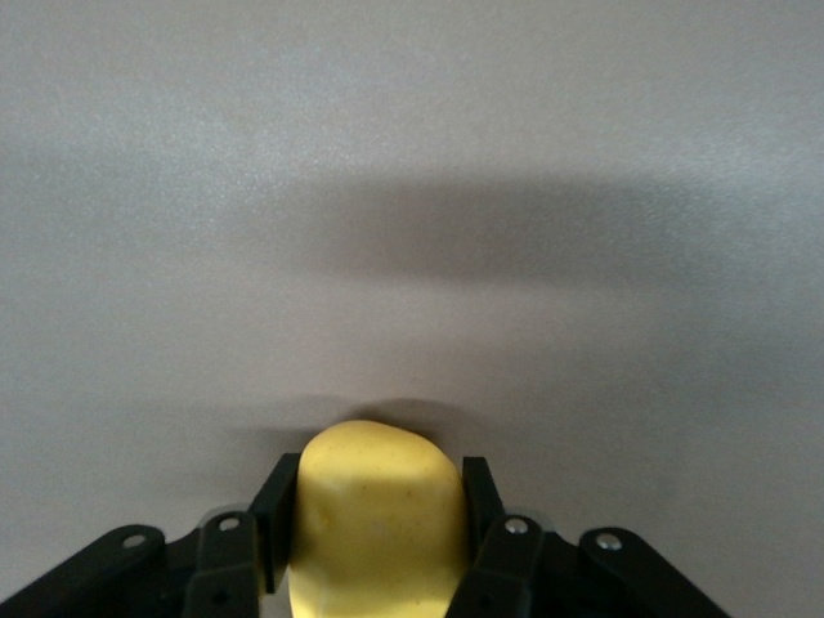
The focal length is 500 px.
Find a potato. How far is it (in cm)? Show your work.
Location: (379, 537)
Opposite edges: (295, 519), (465, 519)
Size in the image = 465 - 295 = 170 px
Physical size ≈ 4.4 cm
Depth = focal length · physical size / size in the image = 500 · 4.4 / 170 = 12.9 cm
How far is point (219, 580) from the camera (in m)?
0.09
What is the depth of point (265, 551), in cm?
12.1
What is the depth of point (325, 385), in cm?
15.5
